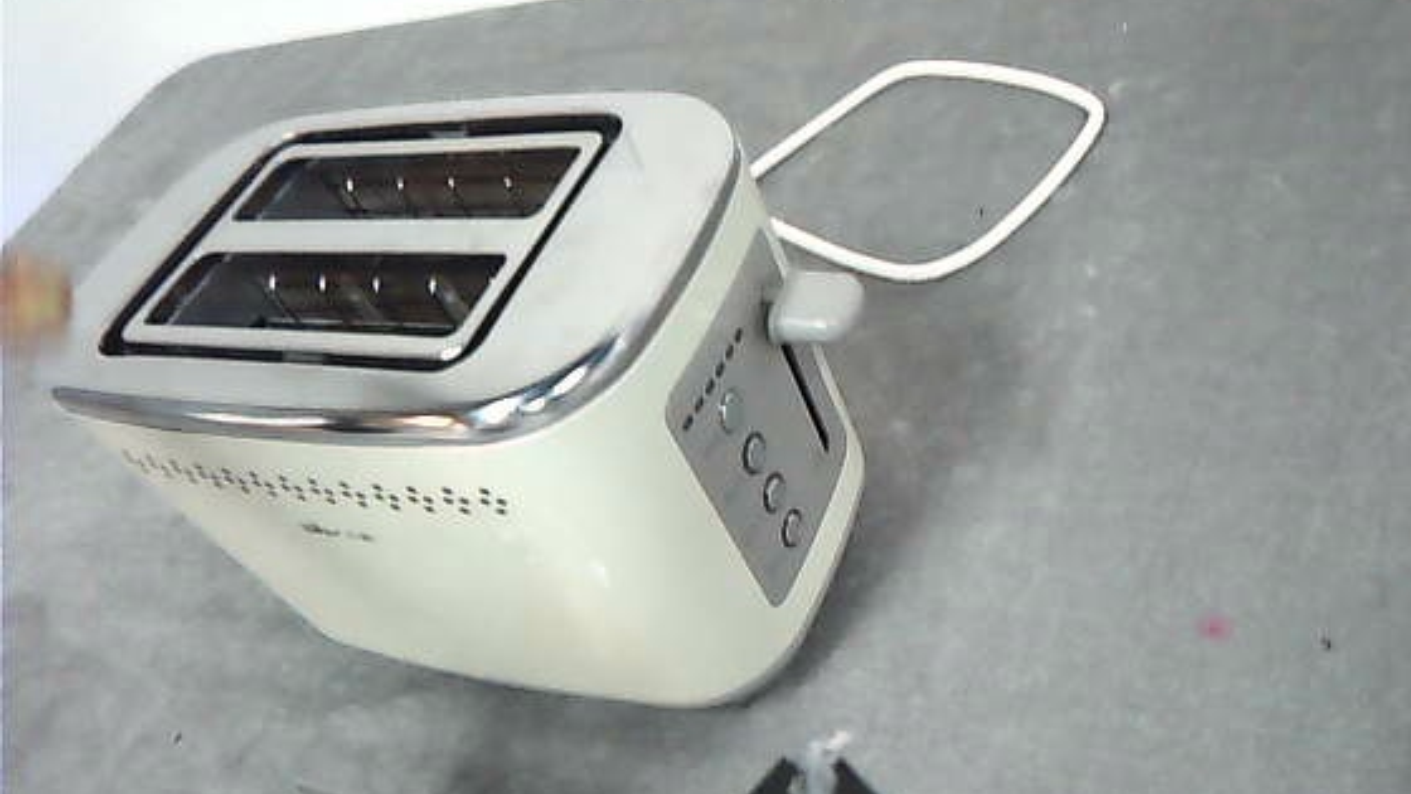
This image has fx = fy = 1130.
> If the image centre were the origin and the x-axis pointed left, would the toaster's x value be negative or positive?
Positive.
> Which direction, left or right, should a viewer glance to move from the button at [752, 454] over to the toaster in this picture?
Left.
